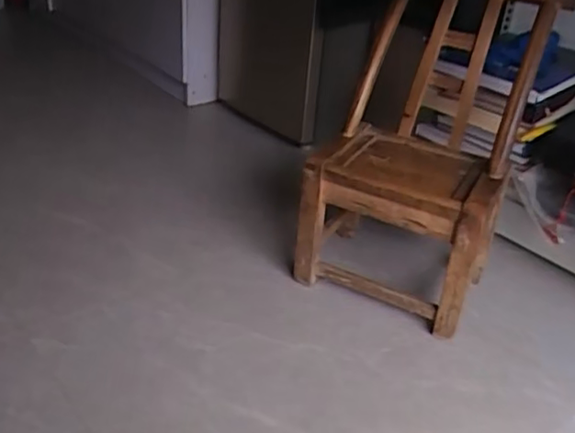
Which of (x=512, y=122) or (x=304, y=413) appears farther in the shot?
(x=512, y=122)

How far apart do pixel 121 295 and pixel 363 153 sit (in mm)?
632

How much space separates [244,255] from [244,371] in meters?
0.45

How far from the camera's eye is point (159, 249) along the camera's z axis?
146.3 centimetres

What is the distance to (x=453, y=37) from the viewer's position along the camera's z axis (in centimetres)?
126.0

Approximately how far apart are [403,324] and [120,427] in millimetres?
631

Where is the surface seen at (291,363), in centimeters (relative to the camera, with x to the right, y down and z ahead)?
(0.8, 28.8, 120.4)

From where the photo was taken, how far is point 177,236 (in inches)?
59.46

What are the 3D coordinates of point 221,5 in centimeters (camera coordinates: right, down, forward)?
(-20.4, -65.3, 187.8)

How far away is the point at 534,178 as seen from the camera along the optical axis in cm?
145.7

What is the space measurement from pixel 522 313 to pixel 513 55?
63.8 cm

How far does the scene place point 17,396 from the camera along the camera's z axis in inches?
44.23

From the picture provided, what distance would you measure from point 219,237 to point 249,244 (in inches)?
3.53

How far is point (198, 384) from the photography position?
1150 millimetres

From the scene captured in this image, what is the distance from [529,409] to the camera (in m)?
1.19

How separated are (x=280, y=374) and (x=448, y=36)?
767 millimetres

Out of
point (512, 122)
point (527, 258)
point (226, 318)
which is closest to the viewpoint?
point (512, 122)

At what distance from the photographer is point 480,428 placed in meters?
1.13

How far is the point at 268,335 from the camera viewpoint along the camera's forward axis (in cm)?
127.2

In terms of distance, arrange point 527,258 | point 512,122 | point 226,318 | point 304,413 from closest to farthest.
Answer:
point 304,413, point 512,122, point 226,318, point 527,258

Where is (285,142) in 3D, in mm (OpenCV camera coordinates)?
(-8, -252, 2060)

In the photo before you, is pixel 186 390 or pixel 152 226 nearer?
pixel 186 390

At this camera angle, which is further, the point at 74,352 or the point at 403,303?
the point at 403,303
